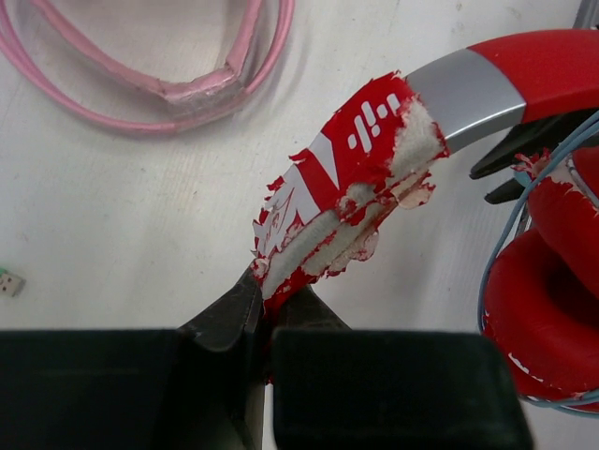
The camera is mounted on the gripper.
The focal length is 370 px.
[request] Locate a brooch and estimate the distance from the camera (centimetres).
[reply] There isn't a brooch in this view.
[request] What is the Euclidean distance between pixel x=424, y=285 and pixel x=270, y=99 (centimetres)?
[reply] 19.0cm
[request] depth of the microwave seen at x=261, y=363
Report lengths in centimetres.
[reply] I can't answer that: there isn't a microwave in the photo.
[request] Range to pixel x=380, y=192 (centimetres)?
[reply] 7.4cm
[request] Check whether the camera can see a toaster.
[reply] no
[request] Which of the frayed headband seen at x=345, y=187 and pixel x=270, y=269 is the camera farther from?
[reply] pixel x=270, y=269
